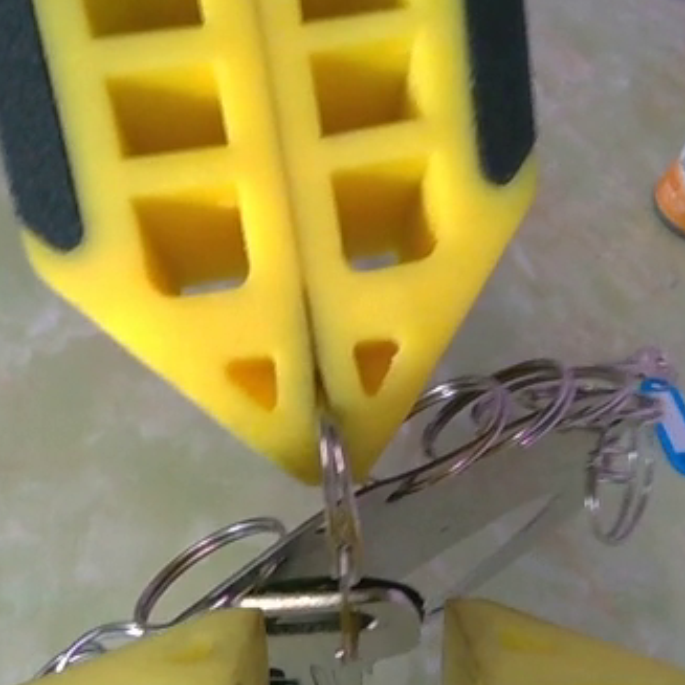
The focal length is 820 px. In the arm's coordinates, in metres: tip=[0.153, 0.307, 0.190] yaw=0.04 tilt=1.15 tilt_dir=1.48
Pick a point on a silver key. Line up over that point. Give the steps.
Silver key: pixel (329, 621)
Going straight down, the gripper lands at: (341, 662)
Error right in the picture ≈ -0.002 m
Error up in the picture ≈ 0.004 m
Picture right, in the arm's axes = (cos(yaw), sin(yaw)) = (cos(0.04), sin(0.04)) = (0.999, 0.040)
Picture up, in the arm's axes = (-sin(yaw), cos(yaw)) = (-0.040, 0.999)
Move = error right * picture right + error up * picture up = -0.002 * (0.999, 0.040) + 0.004 * (-0.040, 0.999) = (-0.002, 0.004) m
New position = tip + move = (0.153, 0.307) + (-0.002, 0.004) = (0.151, 0.311) m
Distance to move = sqrt((-0.002)^2 + 0.004^2) = 0.004 m
Lined up to begin with (within 0.02 m)? 0.004 < 0.02, so yes
